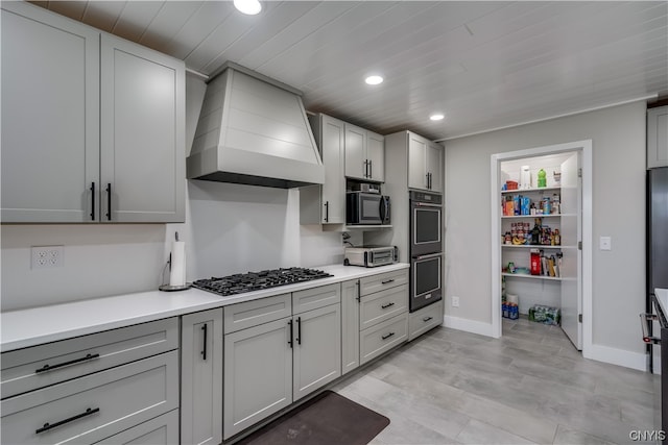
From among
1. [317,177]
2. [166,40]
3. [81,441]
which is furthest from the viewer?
[317,177]

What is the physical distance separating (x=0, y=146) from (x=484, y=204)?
4.03 meters

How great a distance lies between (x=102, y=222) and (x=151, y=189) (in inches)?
12.3

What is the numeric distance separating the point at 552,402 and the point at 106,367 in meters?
2.92

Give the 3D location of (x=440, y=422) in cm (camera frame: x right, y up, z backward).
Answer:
(73, -137, -214)

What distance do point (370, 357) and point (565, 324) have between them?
2635mm

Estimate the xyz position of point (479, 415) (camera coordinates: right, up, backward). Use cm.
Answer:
(103, -136, -222)

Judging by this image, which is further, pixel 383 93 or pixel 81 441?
pixel 383 93

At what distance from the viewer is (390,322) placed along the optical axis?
3.14 meters

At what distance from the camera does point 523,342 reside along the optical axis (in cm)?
357

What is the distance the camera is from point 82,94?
5.28 feet

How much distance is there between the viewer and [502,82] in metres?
2.49

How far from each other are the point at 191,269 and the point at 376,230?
7.07ft

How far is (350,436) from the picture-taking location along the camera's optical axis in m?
2.01

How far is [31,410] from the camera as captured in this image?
1.25m

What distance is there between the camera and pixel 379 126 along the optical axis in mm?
3635

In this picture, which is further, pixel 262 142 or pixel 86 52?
pixel 262 142

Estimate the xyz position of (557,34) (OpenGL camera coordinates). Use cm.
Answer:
(132, 111, -186)

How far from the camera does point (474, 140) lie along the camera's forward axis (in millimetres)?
3838

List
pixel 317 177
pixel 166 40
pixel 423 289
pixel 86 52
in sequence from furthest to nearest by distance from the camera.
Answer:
pixel 423 289
pixel 317 177
pixel 166 40
pixel 86 52

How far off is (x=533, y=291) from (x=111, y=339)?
205 inches

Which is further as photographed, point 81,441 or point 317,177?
point 317,177

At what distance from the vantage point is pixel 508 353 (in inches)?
128
